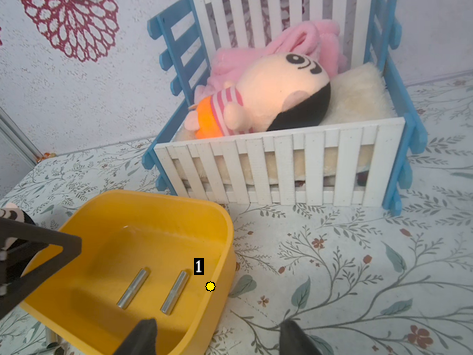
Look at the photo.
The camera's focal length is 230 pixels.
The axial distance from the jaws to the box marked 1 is 8.1 centimetres.
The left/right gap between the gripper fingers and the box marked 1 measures 0.5 centimetres left.
